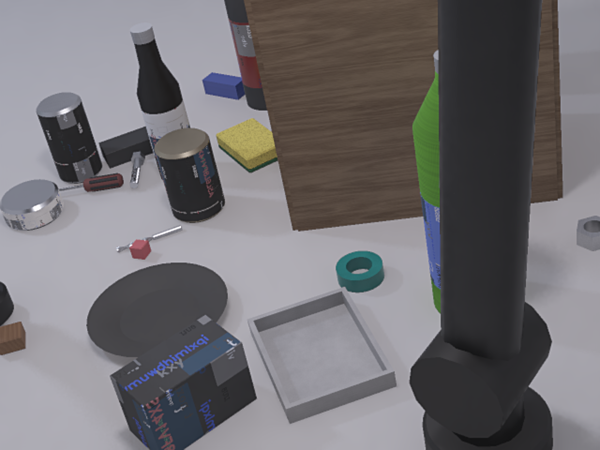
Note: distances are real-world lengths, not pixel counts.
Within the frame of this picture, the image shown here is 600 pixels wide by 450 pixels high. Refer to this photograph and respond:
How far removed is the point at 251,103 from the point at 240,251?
372 mm

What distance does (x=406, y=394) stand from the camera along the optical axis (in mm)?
1096

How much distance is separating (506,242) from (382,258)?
463 millimetres

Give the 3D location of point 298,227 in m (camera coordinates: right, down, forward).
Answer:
(-0.002, 0.003, 1.360)

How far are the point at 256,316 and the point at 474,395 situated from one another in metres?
0.357

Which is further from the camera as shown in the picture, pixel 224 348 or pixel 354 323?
pixel 354 323

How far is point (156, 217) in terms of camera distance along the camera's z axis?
1.448 meters

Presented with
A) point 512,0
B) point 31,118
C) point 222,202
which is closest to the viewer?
point 512,0

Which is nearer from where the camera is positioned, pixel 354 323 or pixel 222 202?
pixel 354 323

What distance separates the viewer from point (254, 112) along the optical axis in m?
1.640

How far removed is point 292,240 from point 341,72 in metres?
0.240

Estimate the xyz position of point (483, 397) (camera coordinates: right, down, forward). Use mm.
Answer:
(158, 149, 907)

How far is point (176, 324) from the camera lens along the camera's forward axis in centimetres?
124.5

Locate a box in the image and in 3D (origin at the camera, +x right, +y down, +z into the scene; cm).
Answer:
(185, 386), at (-11.5, 16.2, 105.1)

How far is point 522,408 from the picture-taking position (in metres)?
0.981

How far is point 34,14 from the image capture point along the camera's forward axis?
2127mm

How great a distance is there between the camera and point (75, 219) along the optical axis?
1476mm

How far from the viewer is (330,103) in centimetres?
125.2

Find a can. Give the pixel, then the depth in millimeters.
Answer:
(31, 204), 1461 millimeters
